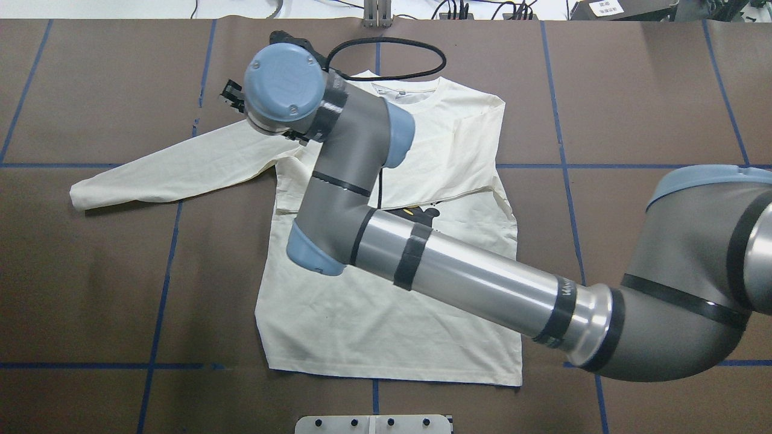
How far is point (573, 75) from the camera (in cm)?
98.5
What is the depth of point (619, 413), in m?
0.73
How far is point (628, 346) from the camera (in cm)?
41.4
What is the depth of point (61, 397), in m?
0.73
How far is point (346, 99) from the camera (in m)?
0.46
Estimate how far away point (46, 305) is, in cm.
78.5
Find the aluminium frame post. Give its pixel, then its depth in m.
(377, 13), 0.990 m
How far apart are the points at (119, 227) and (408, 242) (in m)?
0.68
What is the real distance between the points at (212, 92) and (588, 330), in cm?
89.7
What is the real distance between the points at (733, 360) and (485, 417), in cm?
46.8
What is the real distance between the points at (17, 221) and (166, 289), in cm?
35.1
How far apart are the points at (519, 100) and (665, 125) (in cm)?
32.4
